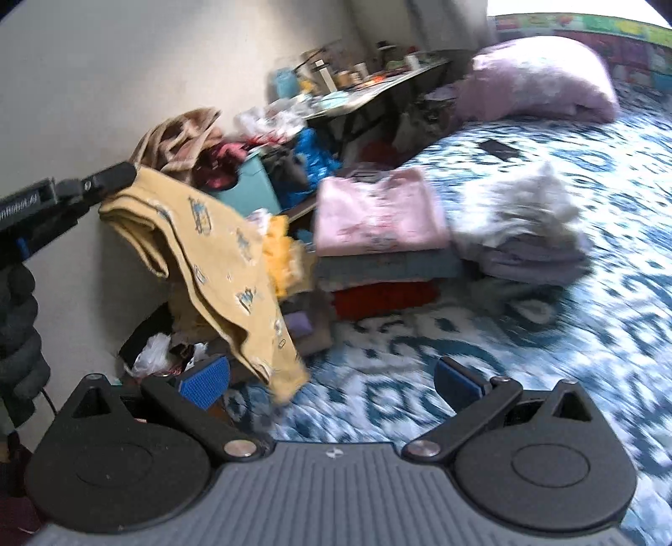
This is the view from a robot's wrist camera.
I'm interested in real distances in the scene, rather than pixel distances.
**How far is it from pixel <162, 326> over to pixel <456, 431>?**
159 cm.

**depth check: pixel <309, 200> vs pixel <456, 431>, which is farther**
Pixel <309, 200>.

**Relative to the camera, is pixel <162, 326> farther off than pixel <573, 305>? Answer yes or no.**
Yes.

**For this image, is the camera closer to pixel <515, 366> or not, when compared with pixel <376, 490>? Answer yes or no.**
No.

